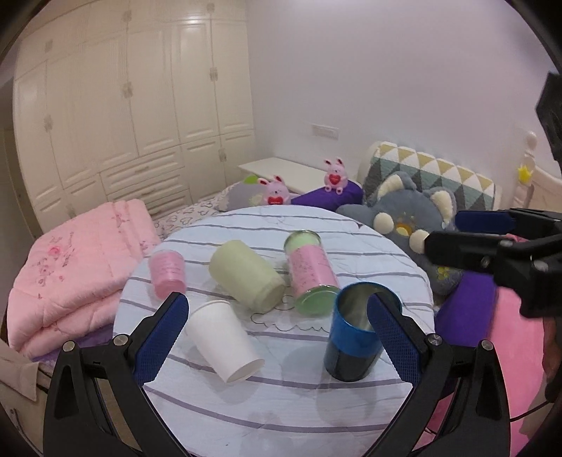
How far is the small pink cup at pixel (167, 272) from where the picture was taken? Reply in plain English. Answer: About 12.1 inches from the camera.
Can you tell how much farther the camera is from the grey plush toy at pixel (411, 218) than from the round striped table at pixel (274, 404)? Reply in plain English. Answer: That's about 21.6 inches.
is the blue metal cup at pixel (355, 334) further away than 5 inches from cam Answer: yes
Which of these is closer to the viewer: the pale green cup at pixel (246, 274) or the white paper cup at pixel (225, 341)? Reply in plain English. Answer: Going with the white paper cup.
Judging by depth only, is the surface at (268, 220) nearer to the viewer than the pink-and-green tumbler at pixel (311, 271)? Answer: no
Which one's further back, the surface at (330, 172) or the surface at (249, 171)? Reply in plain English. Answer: The surface at (249, 171) is the farther one.
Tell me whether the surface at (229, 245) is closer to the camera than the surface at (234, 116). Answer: yes
